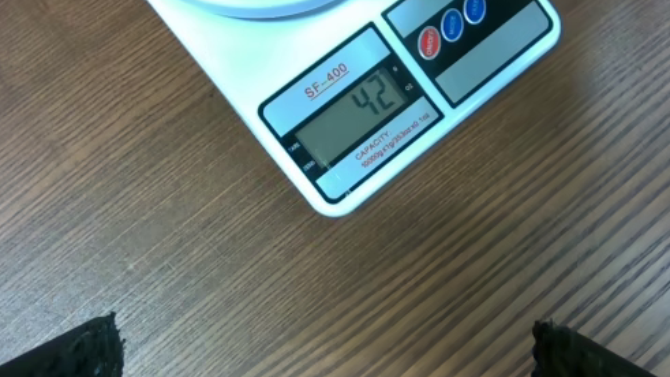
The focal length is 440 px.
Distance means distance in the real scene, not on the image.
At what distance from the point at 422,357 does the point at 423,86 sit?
0.417 ft

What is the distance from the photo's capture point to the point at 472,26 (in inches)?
8.21

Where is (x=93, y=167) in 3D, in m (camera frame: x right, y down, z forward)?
(-0.117, -0.010, 0.214)

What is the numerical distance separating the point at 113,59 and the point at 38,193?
7.4cm

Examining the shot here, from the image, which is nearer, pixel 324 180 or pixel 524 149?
pixel 324 180

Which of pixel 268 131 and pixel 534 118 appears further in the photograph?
pixel 534 118

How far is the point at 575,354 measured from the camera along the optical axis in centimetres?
8.4

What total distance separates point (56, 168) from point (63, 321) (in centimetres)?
7.2

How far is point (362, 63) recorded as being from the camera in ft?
0.662

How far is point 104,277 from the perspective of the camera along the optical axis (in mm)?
208

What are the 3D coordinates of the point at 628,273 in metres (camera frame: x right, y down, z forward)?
(0.147, 0.043, 0.218)

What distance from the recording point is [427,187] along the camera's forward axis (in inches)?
8.60

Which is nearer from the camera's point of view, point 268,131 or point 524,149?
point 268,131

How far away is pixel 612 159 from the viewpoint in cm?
22.4

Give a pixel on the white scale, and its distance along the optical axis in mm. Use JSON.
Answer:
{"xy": [351, 119], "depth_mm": 201}

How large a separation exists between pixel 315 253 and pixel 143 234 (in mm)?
82

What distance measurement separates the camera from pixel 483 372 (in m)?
0.210

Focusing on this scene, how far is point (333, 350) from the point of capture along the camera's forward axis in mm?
208
